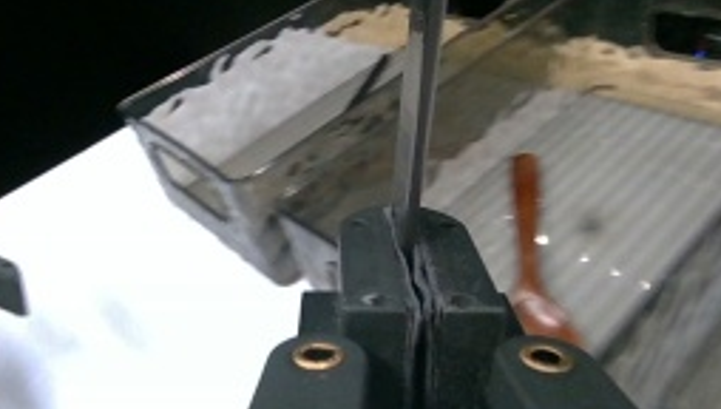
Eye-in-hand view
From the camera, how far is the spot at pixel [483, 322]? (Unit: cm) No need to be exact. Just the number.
8
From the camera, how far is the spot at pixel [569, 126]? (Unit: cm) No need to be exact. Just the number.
40
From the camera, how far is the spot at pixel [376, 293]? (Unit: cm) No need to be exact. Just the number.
8
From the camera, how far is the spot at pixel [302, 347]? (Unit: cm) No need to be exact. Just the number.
7
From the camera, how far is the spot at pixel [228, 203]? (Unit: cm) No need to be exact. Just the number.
32
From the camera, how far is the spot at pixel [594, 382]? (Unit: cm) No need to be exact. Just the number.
6
